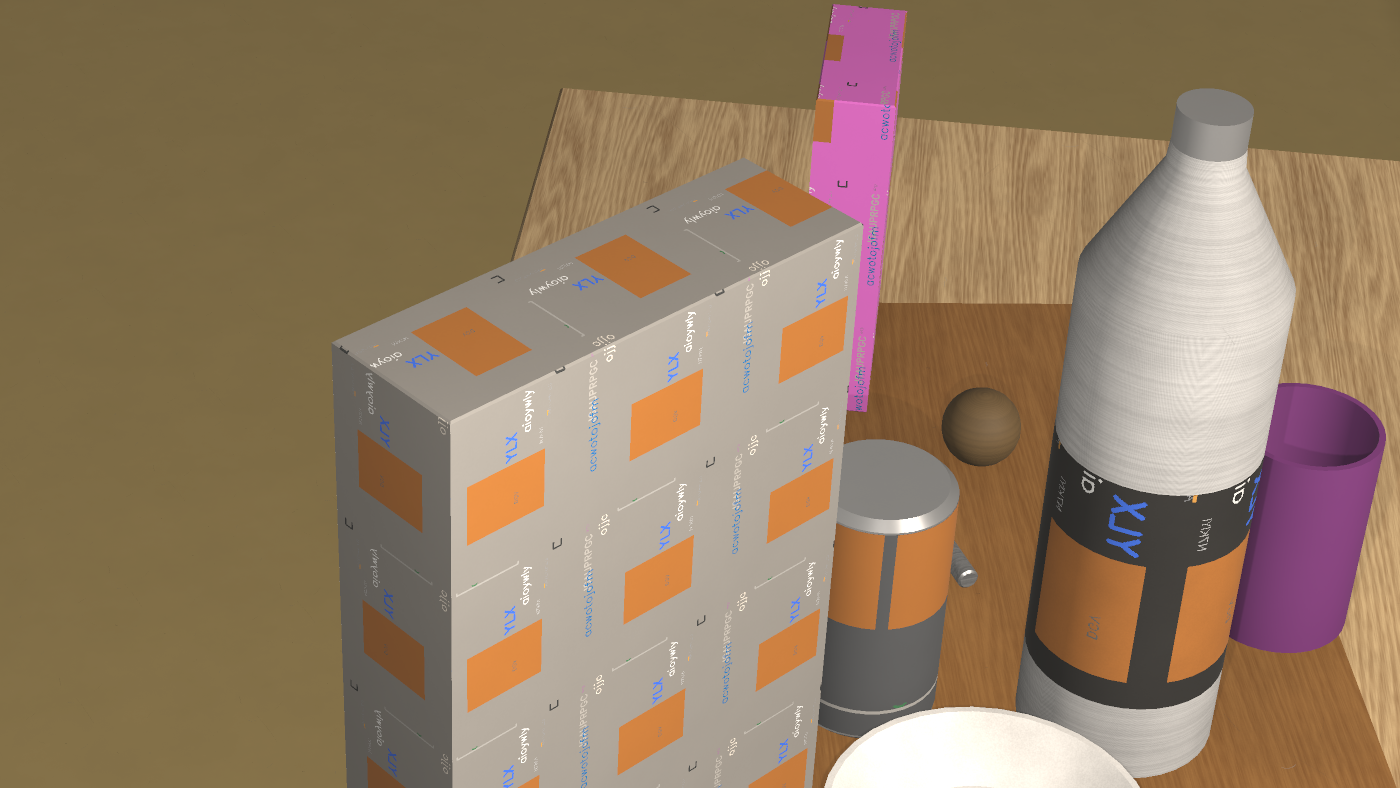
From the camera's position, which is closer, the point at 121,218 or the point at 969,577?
the point at 969,577

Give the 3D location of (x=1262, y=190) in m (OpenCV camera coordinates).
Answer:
(0.332, -0.120, 1.670)

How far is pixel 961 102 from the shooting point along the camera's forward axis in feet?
10.984

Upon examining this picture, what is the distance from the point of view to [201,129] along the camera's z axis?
3.215 metres

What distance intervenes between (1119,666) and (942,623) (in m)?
0.082

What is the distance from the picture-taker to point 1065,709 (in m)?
1.234

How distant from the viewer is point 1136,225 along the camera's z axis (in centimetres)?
112.0

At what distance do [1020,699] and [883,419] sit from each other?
0.766 feet

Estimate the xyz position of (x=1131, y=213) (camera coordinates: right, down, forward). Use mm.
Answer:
(171, -72, 1125)

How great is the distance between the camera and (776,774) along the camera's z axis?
1135 mm

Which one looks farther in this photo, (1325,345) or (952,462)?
(1325,345)

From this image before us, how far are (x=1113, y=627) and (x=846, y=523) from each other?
0.122 metres

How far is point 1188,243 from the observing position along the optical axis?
110.7 centimetres

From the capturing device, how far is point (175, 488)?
8.731 feet

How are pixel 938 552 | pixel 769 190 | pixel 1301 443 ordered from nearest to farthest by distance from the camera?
pixel 769 190
pixel 938 552
pixel 1301 443

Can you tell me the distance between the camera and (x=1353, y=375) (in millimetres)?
1513

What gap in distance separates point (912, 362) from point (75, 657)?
1.181 meters
